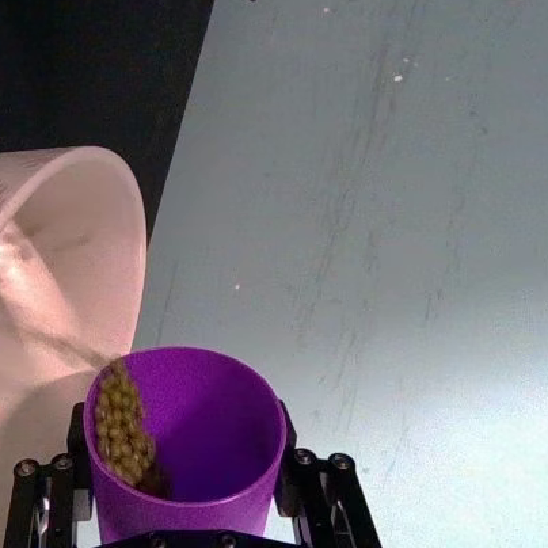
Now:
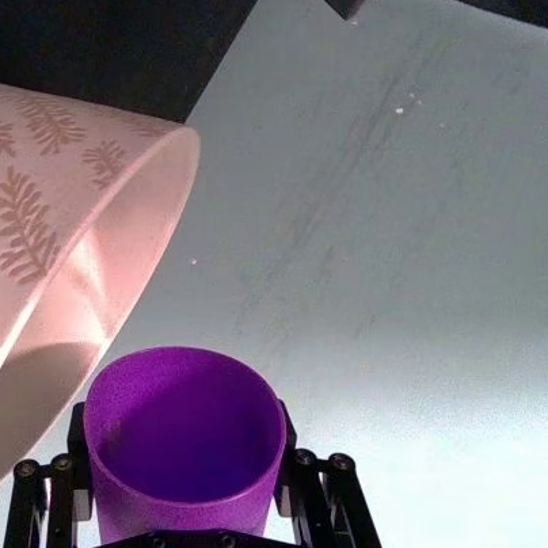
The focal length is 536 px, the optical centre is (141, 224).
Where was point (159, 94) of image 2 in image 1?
[128, 131]
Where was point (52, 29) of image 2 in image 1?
out of view
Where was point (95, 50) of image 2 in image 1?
[32, 107]
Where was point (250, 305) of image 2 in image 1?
[306, 315]
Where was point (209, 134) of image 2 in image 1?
[215, 157]
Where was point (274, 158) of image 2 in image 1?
[286, 161]
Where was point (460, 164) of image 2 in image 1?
[479, 112]
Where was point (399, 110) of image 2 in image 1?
[397, 78]
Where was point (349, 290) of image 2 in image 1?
[404, 272]
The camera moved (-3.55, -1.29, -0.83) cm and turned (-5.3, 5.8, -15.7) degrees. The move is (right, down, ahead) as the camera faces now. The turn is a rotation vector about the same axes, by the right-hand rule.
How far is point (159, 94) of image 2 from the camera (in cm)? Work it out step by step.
In image 1: (128, 131)
Lens distortion: small
With the camera's turn undone = (128, 131) rotated by (5.3, -5.8, 15.7) degrees = (107, 71)
Parallax in x = 107 - 159 = -52 px
Pixels from centre = 107 - 141 = -34 px
Depth = (focal length · move right - pixels from centre · move ahead) / parallax = (536 · (-3.55) - (-34) · (-0.83)) / (-52) = (-1902.8 - 28.22) / (-52) = -1931.02 / (-52) = 37.1 cm
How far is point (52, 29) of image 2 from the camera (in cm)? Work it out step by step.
In image 1: out of view, so can't triangulate
Estimated depth ≈ 21.3 cm
